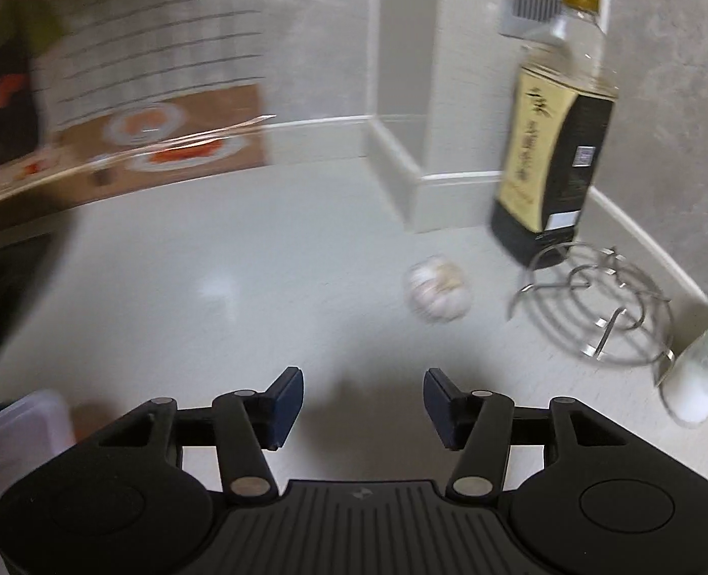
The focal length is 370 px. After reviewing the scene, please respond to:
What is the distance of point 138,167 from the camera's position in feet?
1.450

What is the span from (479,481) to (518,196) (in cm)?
31.6

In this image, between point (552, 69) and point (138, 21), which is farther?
point (138, 21)

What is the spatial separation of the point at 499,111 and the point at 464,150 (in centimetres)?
5.5

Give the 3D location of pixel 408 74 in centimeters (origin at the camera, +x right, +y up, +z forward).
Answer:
(5.4, 21.7, 34.1)

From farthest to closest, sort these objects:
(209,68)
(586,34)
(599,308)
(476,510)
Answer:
(209,68)
(599,308)
(586,34)
(476,510)

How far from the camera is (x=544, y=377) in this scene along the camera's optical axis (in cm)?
25.6

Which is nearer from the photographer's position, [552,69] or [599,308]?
[552,69]

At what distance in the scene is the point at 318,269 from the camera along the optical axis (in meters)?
0.341

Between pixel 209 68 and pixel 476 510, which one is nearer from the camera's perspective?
pixel 476 510

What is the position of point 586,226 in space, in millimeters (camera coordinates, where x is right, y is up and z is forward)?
(252, 66, 354)

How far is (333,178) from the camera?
0.462 meters

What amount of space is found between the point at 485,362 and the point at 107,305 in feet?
1.115

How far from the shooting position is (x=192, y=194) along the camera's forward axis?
1.456 feet

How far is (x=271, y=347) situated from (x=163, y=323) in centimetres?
10.3

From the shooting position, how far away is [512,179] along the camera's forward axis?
12.72 inches

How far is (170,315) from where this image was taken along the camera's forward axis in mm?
302

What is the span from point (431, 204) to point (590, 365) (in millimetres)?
214

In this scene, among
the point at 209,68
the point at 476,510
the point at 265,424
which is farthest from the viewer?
the point at 209,68

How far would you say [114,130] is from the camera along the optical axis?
0.406m

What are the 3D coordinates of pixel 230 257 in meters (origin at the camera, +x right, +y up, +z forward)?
(-0.120, 0.029, 0.354)

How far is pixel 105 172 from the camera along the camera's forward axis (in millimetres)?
431

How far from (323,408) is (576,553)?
21.7 cm
